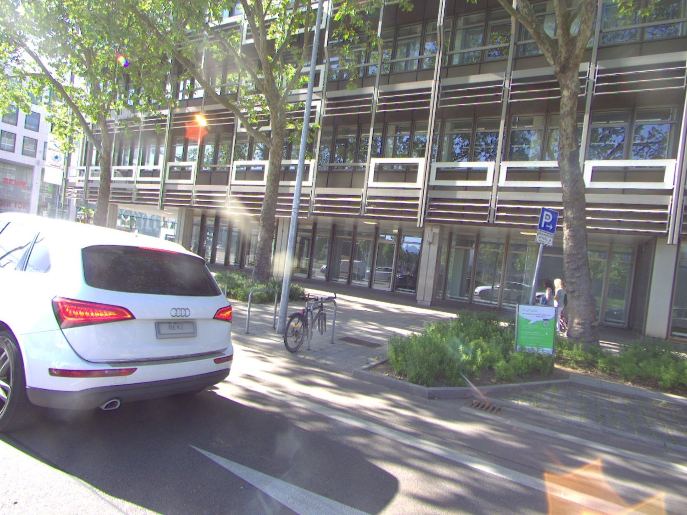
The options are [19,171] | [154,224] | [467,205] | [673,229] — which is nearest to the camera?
[673,229]

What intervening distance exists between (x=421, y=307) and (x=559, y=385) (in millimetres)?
9394

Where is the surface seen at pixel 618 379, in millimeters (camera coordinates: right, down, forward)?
(5174, 2216, 8054)

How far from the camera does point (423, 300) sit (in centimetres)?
1725

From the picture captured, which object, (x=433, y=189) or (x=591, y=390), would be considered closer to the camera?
(x=591, y=390)

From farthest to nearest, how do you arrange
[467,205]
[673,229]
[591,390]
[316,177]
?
[316,177] > [467,205] > [673,229] > [591,390]

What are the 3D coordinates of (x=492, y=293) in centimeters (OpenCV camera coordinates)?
(768, 182, 2209)

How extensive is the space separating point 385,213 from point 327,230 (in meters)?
7.00

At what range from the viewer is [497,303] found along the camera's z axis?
21892mm

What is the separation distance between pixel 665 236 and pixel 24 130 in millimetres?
71323

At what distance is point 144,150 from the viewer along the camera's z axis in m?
26.1

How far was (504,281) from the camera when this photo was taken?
18.4 meters

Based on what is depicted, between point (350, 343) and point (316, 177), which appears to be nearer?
point (350, 343)

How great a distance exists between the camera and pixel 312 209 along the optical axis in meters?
18.3

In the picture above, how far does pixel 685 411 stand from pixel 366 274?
1588cm

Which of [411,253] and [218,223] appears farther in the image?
[411,253]

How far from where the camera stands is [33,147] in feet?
193

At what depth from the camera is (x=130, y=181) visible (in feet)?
81.1

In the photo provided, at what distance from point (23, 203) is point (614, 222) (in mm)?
74816

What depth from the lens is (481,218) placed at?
628 inches

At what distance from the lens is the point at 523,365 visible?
7.37 meters

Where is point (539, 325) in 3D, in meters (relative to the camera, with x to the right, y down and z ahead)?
(3.57, 1.19, 7.78)

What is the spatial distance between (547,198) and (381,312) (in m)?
6.45
